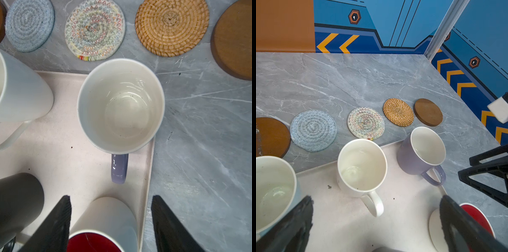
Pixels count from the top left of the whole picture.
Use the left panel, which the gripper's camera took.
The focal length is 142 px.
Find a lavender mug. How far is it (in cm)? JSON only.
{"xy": [120, 104], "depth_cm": 22.4}
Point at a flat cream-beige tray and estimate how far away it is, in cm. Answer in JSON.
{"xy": [51, 157], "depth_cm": 24.2}
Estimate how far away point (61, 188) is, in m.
0.23
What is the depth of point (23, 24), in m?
0.27
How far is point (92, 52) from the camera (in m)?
0.24
